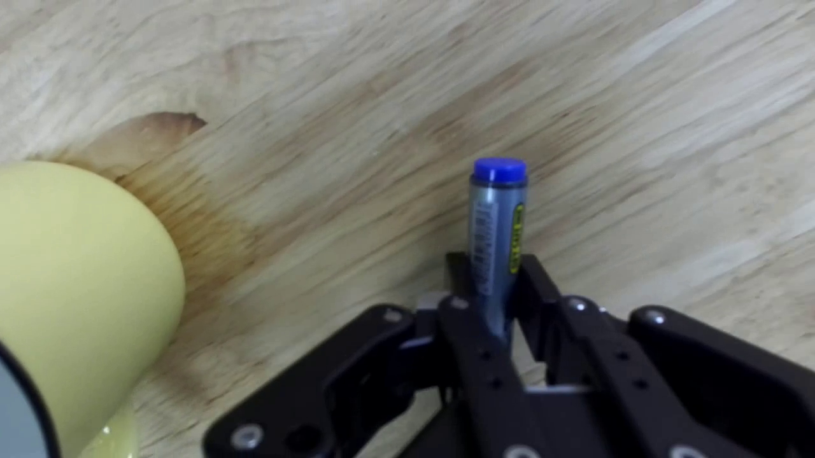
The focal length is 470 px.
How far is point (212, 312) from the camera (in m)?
0.186
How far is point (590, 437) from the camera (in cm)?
8.4
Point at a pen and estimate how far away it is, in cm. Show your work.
Pixel: (495, 223)
Edges: (469, 248), (520, 249)
Size in the image = sqrt((520 - 469)^2 + (249 - 248)^2) = 51 px
True size: about 1.7 cm
Depth = focal length * true size / size in the image = 470 * 1.7 / 51 = 15.7 cm
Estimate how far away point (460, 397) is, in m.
0.090
